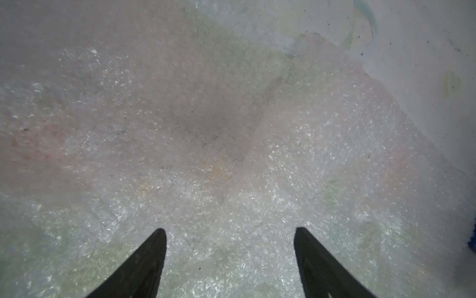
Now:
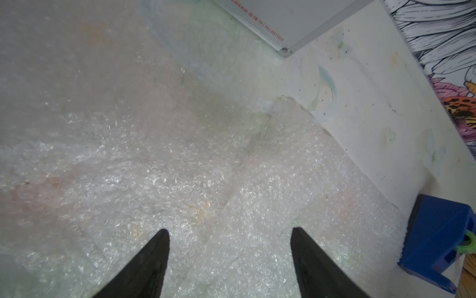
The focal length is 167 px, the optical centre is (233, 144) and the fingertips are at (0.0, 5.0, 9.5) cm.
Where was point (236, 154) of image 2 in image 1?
[253, 101]
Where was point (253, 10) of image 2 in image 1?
out of view
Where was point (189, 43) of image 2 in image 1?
out of view
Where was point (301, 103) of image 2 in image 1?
[331, 40]
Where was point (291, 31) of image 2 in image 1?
out of view
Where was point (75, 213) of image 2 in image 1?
[78, 165]
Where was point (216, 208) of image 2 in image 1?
[233, 164]
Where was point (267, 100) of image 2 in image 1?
[287, 38]
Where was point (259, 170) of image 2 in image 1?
[283, 118]
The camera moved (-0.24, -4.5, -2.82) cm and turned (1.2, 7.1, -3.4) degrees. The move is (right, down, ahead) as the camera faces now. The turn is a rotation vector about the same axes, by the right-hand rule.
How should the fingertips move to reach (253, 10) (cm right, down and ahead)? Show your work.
In image 1: out of view, so can't triangulate
Depth ≈ 17.5 cm
Right of the camera ≈ 2.1 cm
Down from the camera ≈ -13.2 cm
Offset = (right, down, depth) - fingertips = (2.1, -13.2, 17.5) - (0.0, 5.0, 9.5) = (2.1, -18.2, 8.0) cm
Between the fingers? no
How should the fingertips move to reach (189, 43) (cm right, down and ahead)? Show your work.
In image 1: out of view, so can't triangulate
Depth ≈ 16.8 cm
Right of the camera ≈ -4.4 cm
Down from the camera ≈ -9.6 cm
Offset = (right, down, depth) - fingertips = (-4.4, -9.6, 16.8) - (0.0, 5.0, 9.5) = (-4.4, -14.6, 7.3) cm
Between the fingers? no
